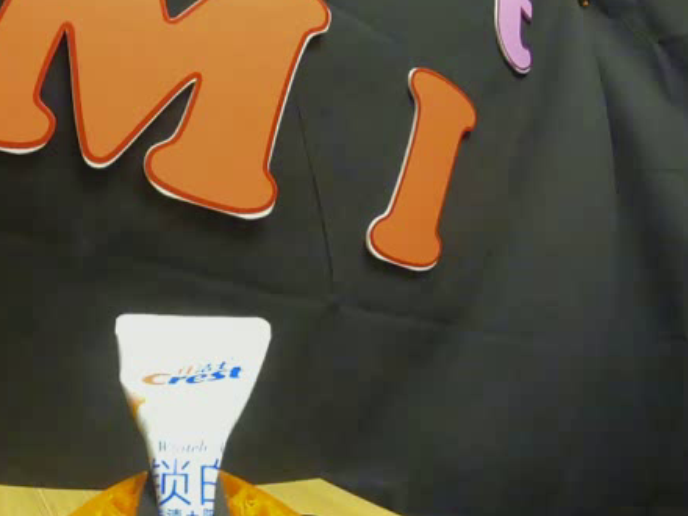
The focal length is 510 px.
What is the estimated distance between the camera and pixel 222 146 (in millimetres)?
494

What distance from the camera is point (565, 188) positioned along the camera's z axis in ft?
3.27

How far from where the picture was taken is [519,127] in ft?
2.96

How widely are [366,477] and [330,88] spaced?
0.69 meters

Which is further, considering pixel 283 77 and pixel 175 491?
pixel 283 77

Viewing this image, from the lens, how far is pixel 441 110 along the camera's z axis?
2.402 ft

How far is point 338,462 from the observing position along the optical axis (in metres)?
0.74

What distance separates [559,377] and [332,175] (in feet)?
2.48

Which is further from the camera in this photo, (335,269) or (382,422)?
(382,422)

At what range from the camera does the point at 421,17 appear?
2.260 feet

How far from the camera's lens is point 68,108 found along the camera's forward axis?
37.9 cm

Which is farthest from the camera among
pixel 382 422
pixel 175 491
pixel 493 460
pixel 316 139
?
pixel 493 460

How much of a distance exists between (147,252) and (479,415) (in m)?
0.72

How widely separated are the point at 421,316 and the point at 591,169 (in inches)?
25.85

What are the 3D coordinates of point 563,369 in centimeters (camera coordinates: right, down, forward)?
(50.8, 26.9, 100.3)

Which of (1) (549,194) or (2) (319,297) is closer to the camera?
(2) (319,297)

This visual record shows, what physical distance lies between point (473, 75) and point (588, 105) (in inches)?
20.06

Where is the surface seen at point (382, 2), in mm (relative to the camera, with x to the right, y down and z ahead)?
(85, -410, 631)

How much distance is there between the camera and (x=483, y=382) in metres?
0.88

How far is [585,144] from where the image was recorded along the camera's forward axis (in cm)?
106.0

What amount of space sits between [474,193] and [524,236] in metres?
0.18

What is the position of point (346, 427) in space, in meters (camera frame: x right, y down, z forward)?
(0.017, 0.291, 0.722)

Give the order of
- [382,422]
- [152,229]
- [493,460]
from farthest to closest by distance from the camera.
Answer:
[493,460], [382,422], [152,229]
